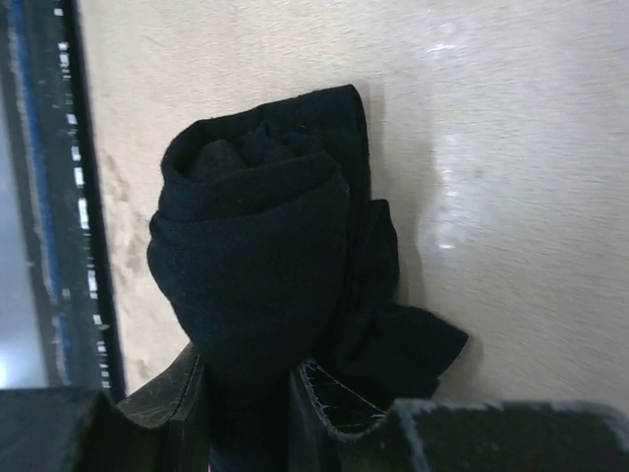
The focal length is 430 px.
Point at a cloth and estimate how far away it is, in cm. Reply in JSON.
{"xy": [274, 265], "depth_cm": 9.9}
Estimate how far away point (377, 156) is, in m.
0.122
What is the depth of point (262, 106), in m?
0.127
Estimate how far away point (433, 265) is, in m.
0.116
